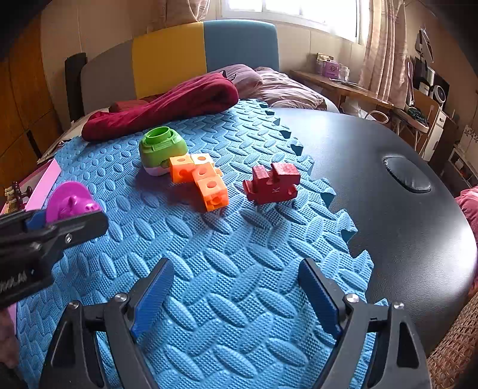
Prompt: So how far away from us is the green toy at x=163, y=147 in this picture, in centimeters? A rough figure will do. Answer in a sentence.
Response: The green toy at x=163, y=147 has a depth from the camera of 16 cm.

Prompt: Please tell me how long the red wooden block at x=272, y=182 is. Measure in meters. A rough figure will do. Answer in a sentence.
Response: The longest measurement of the red wooden block at x=272, y=182 is around 0.05 m.

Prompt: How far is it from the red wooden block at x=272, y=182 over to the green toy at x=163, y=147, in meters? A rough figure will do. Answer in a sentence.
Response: The real-world distance between the red wooden block at x=272, y=182 and the green toy at x=163, y=147 is approximately 0.11 m.

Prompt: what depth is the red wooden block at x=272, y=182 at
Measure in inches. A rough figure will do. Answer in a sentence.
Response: Along the camera's viewing axis, the red wooden block at x=272, y=182 is 5 in out.

